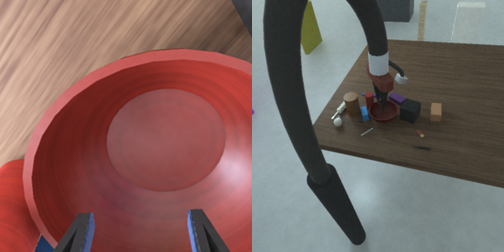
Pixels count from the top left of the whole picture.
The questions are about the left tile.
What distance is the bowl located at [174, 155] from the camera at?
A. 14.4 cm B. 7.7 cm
A.

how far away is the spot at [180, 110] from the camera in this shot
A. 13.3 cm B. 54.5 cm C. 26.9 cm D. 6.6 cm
A.

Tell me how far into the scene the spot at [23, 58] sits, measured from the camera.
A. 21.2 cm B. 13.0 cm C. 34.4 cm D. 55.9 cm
B.

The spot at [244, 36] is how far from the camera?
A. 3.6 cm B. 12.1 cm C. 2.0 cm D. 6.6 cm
B.

